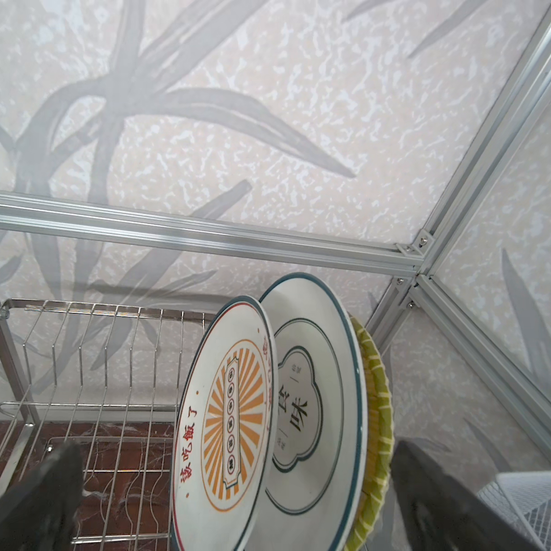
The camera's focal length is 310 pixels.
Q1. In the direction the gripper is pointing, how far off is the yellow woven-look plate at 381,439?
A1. About 5.8 cm.

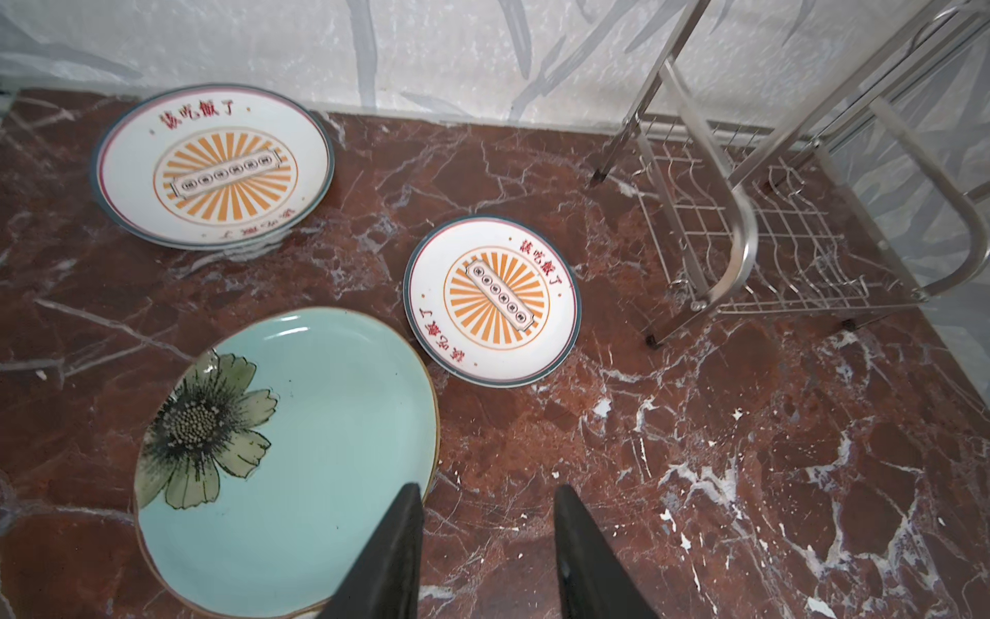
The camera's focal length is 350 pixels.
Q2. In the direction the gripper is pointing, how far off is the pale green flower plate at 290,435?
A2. About 13.5 cm.

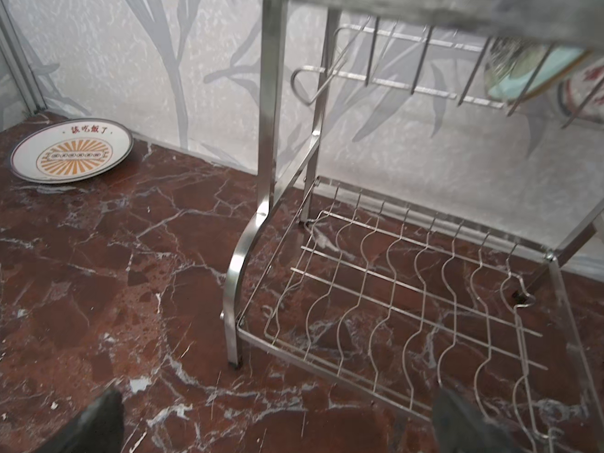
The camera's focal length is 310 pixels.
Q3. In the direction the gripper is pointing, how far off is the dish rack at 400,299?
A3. About 26.8 cm.

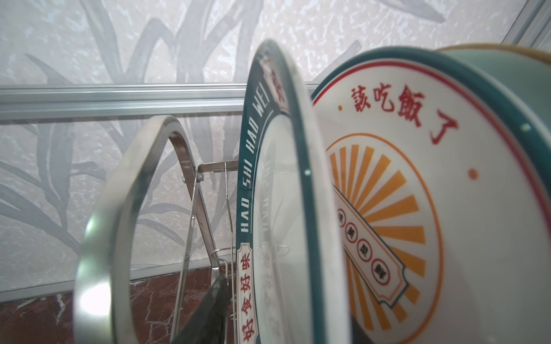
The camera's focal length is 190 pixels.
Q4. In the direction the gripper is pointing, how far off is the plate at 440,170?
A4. About 0.7 cm.

